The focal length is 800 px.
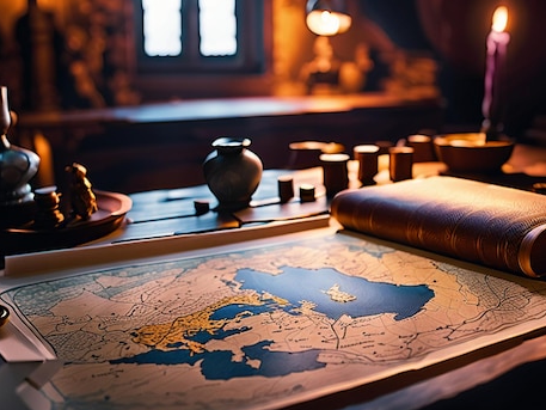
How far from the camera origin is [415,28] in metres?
5.56

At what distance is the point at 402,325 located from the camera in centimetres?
124

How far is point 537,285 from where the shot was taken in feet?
4.71

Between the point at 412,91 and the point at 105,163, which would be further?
the point at 412,91

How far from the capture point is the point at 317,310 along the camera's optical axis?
4.33 feet

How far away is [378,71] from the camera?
5.93 m

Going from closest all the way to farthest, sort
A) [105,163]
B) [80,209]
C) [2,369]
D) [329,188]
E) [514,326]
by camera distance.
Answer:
[2,369]
[514,326]
[80,209]
[329,188]
[105,163]

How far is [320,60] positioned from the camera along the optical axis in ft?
18.8

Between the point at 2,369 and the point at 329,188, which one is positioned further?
the point at 329,188

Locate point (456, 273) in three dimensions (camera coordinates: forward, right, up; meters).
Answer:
(1.52, 0.35, -0.13)

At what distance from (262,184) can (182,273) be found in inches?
35.8

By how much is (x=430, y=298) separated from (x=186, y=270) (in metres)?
0.49

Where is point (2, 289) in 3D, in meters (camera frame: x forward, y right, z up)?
(1.46, -0.48, -0.15)

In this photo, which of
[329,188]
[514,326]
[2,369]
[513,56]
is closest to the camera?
[2,369]

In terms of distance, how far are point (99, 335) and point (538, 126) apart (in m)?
3.33

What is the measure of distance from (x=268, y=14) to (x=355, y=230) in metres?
3.88

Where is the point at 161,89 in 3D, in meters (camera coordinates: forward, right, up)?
(5.15, -0.71, 0.74)

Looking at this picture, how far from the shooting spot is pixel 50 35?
4.55m

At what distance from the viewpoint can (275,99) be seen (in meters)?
5.31

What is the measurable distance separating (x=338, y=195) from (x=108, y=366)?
0.88 m

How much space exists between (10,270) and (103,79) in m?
3.44

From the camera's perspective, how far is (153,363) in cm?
112

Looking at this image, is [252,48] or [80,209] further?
[252,48]
